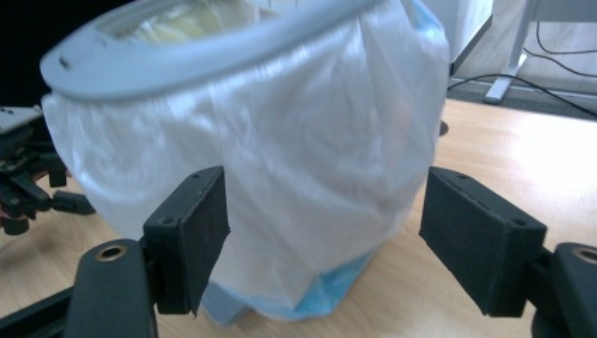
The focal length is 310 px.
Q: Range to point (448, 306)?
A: Close to 260 millimetres.
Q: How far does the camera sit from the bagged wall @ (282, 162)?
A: It's roughly 135 millimetres from the lens.
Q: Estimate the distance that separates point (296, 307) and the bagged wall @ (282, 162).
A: ~132 millimetres
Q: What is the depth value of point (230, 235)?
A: 159 millimetres.
